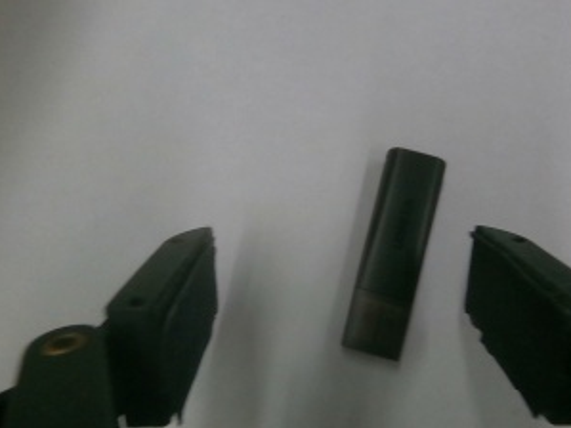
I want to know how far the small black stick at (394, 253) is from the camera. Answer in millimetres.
120 millimetres
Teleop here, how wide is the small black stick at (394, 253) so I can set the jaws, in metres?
0.017 metres
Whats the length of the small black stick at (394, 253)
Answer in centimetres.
6.2 centimetres
